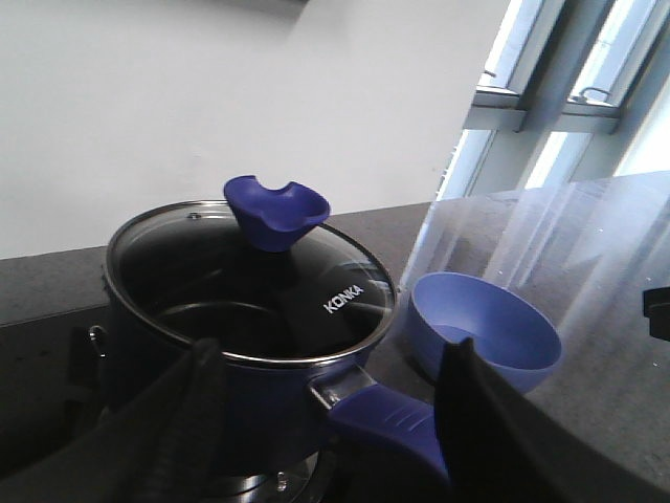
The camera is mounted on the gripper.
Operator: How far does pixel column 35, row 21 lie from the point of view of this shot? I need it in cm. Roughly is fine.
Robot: 40 cm.
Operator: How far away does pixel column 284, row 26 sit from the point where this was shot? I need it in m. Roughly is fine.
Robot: 0.55 m.
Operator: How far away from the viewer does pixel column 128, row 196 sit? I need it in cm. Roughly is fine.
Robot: 53 cm.
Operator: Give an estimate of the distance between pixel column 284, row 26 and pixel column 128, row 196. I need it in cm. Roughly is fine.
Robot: 24 cm.
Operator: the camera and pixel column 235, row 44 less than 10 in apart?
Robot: No.
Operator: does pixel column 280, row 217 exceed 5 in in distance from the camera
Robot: Yes.
